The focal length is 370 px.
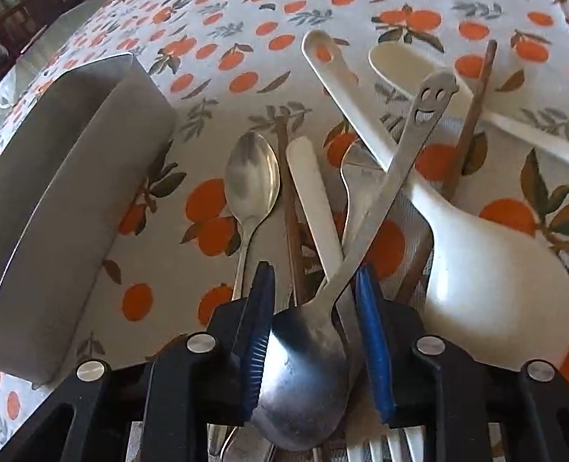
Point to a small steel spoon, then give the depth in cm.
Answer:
(252, 182), 17.3 cm

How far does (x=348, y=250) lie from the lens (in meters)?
0.13

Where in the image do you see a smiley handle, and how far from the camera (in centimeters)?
[359, 254], 12.6 centimeters

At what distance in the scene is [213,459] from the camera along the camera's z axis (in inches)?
4.86

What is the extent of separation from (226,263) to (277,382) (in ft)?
0.24

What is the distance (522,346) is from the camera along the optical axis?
8.4cm

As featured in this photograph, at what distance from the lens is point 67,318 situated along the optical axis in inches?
6.82

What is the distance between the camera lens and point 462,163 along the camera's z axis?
0.14 m

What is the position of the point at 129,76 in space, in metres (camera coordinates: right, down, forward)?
(-0.093, -0.087, 0.187)

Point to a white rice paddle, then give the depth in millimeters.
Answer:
[490,278], 92 millimeters

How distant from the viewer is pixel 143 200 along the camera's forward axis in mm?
208

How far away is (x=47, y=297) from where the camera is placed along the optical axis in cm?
16.1

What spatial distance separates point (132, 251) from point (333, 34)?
0.19 m

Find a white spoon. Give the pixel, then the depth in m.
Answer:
[525, 134], 0.133 m

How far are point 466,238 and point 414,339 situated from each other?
3.8cm

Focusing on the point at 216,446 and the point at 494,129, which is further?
the point at 494,129

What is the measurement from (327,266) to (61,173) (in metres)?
0.14

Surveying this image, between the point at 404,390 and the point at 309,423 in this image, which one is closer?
the point at 404,390

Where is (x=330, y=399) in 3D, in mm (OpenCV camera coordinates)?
(13, 52, 104)

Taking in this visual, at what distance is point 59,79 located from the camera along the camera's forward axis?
241 mm

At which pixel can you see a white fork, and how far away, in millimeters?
(321,211), 144 millimeters

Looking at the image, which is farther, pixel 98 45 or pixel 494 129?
pixel 98 45
